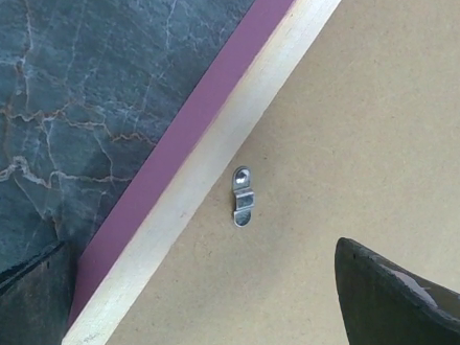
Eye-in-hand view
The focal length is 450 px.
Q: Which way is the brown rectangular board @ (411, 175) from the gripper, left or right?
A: right
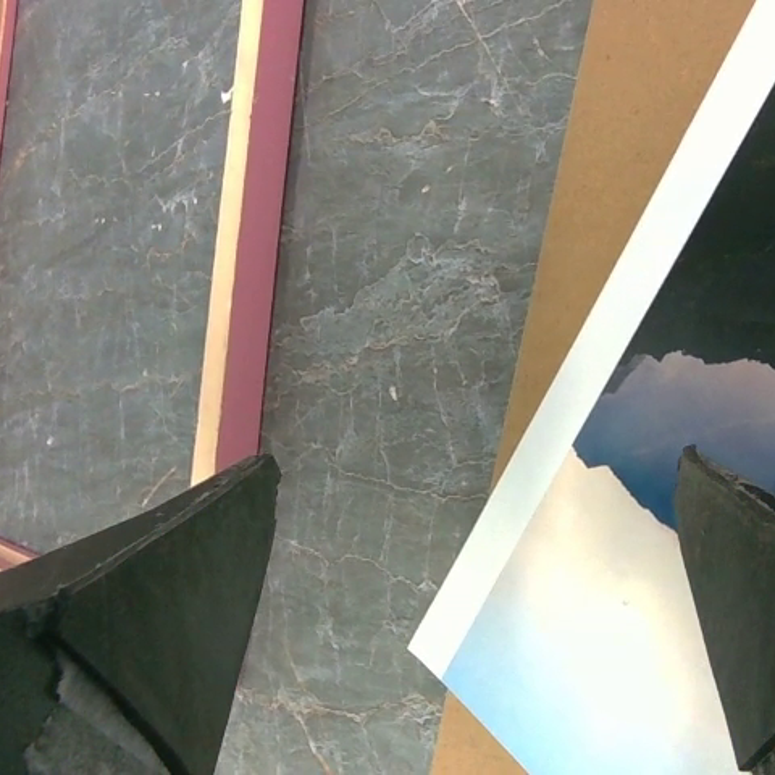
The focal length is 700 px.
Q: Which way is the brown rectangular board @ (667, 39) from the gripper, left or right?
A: right
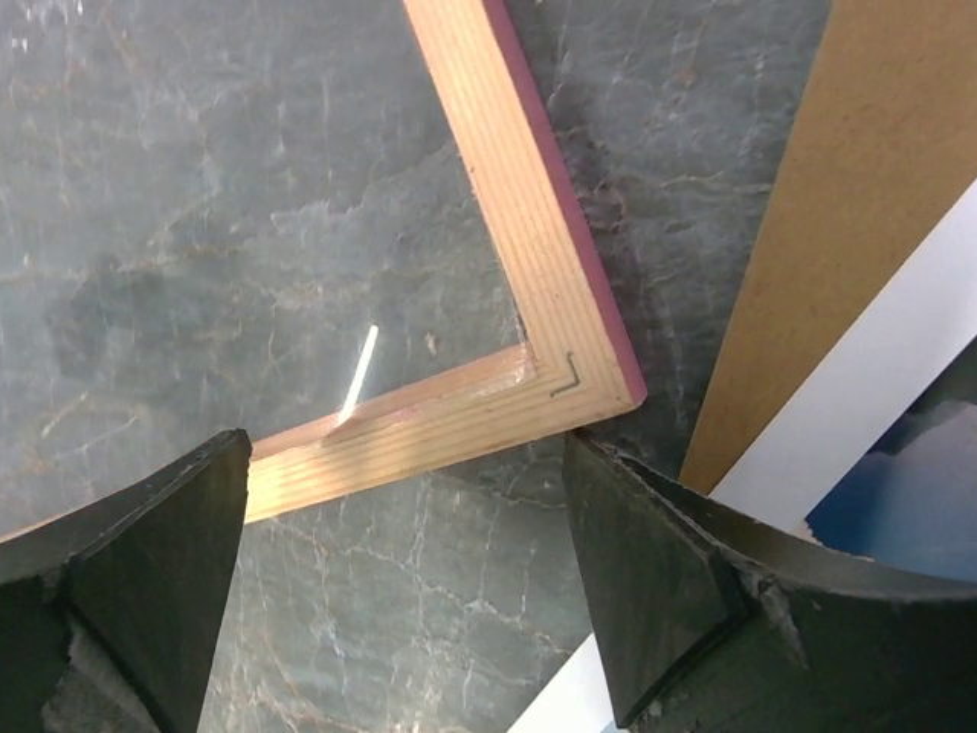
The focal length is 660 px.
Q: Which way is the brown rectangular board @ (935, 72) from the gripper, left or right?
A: right
